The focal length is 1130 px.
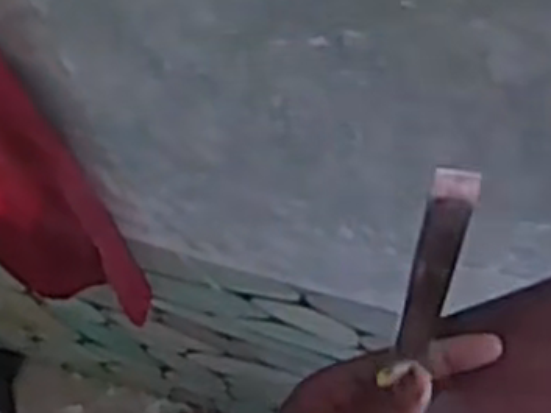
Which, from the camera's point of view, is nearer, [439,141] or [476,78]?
[476,78]

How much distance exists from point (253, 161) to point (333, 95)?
13.1 cm

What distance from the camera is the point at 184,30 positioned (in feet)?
1.96

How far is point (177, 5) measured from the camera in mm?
572

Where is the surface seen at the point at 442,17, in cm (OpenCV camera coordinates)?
(7.5, -8.4, 50.8)

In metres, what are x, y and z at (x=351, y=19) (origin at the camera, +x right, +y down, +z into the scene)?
(0.036, -0.087, 0.536)

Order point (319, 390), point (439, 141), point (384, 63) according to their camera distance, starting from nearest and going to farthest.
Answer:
point (319, 390), point (384, 63), point (439, 141)

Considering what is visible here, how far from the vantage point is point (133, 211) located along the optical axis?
3.036ft

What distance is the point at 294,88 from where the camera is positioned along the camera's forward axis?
2.042 ft

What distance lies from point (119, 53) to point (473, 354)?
0.899 feet

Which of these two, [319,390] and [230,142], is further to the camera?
[230,142]

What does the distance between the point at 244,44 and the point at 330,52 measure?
0.158ft

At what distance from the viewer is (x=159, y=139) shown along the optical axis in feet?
2.51

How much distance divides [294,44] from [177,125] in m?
0.17

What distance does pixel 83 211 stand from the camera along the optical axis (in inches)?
37.54

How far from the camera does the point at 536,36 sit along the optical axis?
497 millimetres

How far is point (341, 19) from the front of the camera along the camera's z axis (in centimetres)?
53.8

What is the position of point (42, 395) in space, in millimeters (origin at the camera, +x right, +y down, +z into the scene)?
(-394, 322, 1955)

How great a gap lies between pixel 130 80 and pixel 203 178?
157 millimetres

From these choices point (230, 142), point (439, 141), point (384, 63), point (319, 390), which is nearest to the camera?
point (319, 390)

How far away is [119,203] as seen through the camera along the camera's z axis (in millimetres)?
913

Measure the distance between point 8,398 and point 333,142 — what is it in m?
1.42
